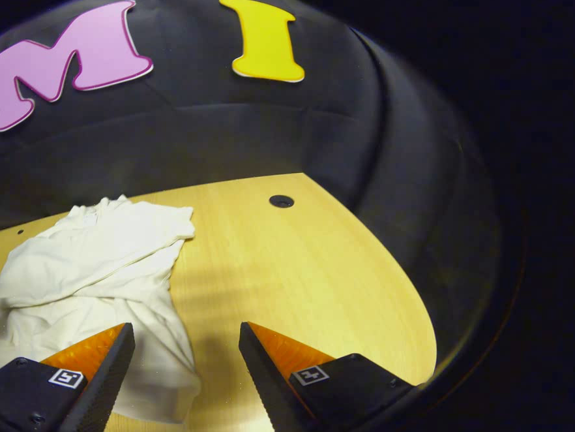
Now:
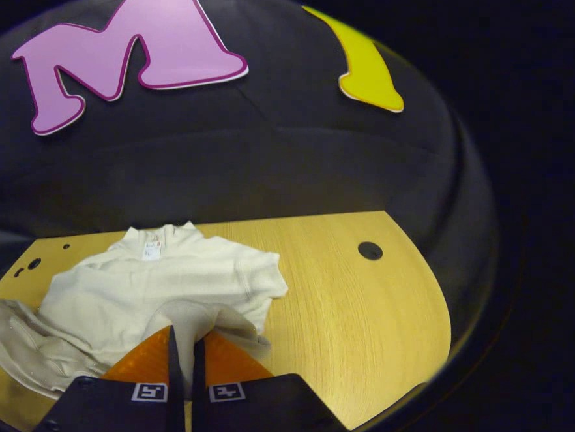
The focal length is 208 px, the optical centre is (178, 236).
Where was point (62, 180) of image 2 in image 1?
[16, 168]
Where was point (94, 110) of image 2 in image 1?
[40, 109]
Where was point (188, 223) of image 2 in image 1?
[121, 196]
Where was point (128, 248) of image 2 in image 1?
[71, 221]
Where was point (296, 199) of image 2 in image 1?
[208, 165]
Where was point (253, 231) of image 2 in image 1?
[175, 196]
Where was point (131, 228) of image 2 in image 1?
[74, 207]
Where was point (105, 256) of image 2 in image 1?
[52, 230]
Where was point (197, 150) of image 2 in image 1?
[117, 132]
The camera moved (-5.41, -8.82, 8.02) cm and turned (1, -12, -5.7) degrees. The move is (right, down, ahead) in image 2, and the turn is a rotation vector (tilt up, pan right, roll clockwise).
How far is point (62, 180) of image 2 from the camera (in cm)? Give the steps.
In image 1: (16, 168)
Lens distortion: too large to triangulate
Depth by eye ≈ 38.5 cm
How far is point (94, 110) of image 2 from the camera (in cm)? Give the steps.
In image 1: (40, 109)
Lens distortion: too large to triangulate
Depth by eye ≈ 25.4 cm
